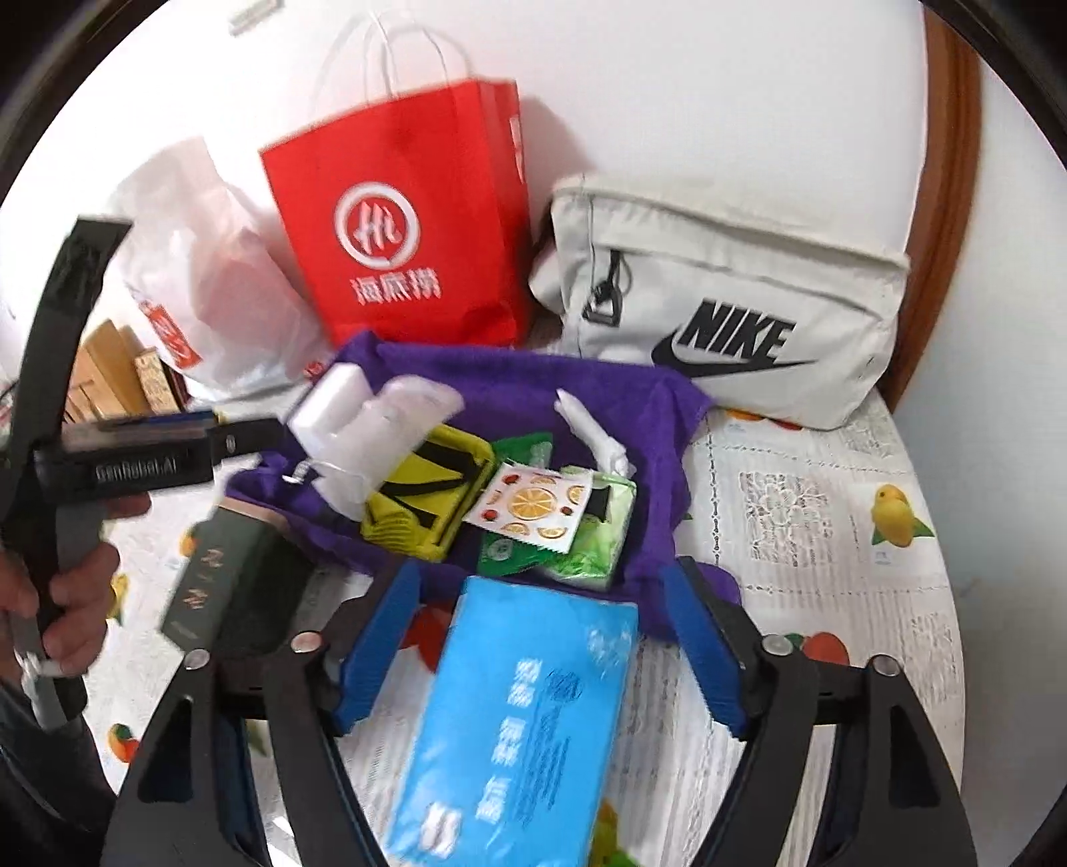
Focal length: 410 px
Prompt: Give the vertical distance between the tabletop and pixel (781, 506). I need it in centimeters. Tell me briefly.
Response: It's 0.0 cm up.

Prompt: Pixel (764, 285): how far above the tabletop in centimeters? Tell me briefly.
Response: Its height is 11.8 cm.

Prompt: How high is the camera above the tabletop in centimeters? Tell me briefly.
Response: It's 24.7 cm up.

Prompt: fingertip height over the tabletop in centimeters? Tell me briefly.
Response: The tips are 12.5 cm up.

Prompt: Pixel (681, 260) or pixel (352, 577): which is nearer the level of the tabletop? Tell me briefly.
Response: Pixel (352, 577) is lower.

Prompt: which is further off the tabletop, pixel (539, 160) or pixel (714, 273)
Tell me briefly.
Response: It's pixel (539, 160).

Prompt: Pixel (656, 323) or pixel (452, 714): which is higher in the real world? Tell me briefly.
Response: Pixel (656, 323) is higher.

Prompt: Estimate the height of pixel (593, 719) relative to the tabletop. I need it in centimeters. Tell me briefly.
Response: Its height is 5.8 cm.

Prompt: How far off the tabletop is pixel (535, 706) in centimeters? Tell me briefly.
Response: It's 6.0 cm up.

